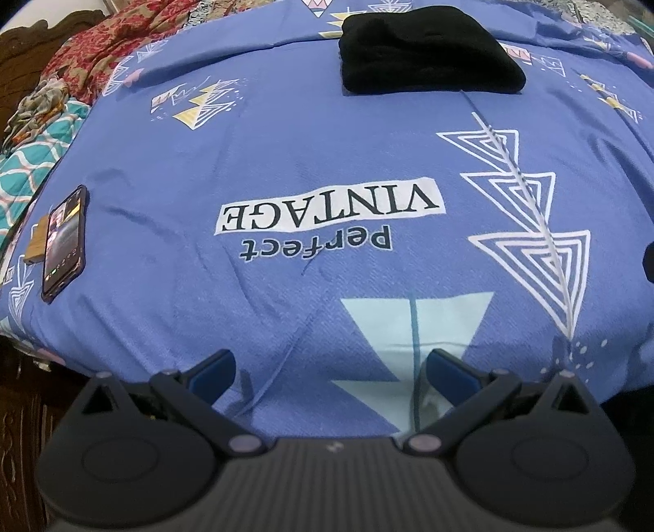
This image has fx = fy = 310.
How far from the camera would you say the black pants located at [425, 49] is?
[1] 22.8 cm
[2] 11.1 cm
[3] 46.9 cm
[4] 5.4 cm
[1]
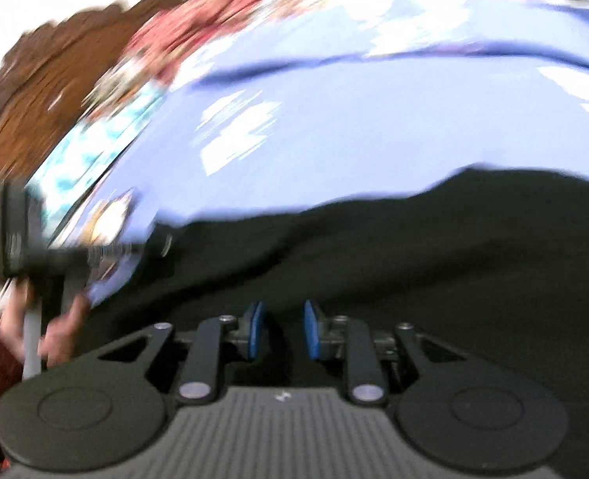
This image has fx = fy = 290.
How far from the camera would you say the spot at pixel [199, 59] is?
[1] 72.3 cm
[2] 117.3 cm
[1]
